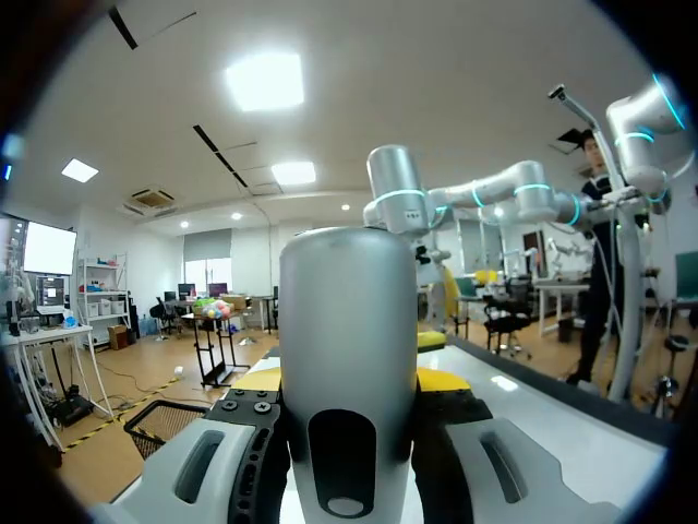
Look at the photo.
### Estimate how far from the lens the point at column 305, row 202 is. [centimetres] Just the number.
422

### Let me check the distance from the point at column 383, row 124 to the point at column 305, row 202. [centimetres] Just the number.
241

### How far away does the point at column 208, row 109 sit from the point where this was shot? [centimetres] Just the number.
144

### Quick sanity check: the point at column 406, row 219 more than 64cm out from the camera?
no

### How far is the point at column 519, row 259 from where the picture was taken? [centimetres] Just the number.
422

